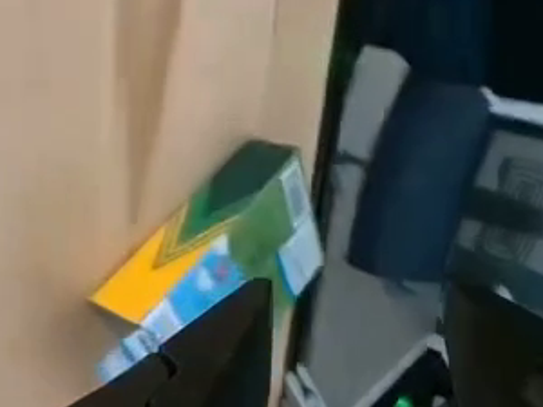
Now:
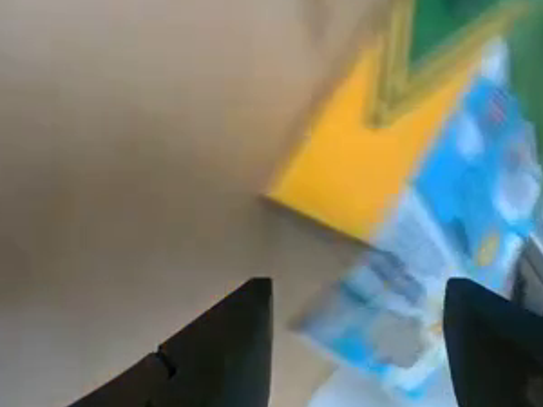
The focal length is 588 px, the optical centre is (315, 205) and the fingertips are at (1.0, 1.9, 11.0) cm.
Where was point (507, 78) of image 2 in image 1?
[228, 252]
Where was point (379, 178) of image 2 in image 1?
[151, 293]
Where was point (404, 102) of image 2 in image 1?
[171, 257]
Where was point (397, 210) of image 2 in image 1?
[156, 309]
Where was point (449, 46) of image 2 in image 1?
[201, 233]
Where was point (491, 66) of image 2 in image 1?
[218, 245]
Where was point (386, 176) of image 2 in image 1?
[155, 292]
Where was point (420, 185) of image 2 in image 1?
[171, 297]
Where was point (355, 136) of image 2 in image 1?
[143, 272]
